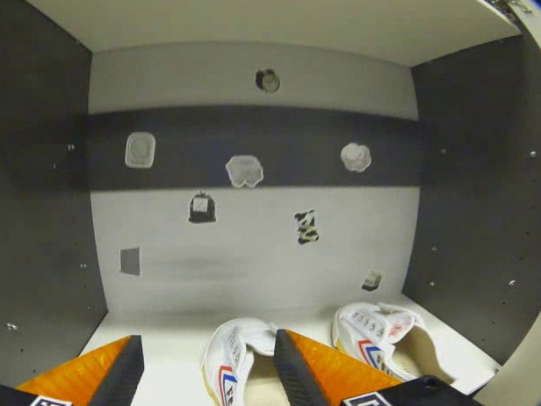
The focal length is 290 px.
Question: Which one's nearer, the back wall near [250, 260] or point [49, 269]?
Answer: point [49, 269]

